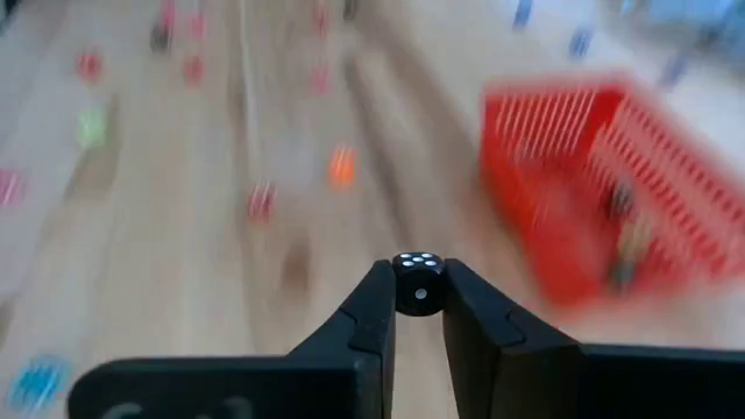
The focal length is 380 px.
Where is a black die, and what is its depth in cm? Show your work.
Pixel: (418, 283)
Edge pixels: (418, 251), (422, 315)
Apparent size = √((422 − 418)² + (315 − 251)²) = 64 px
Physical size ≈ 1.7 cm
Depth = focal length × physical size ÷ apparent size = 380 × 1.7 ÷ 64 = 10.1 cm
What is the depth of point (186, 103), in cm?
32.0
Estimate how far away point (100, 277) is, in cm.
22.0
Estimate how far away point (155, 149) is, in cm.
28.5
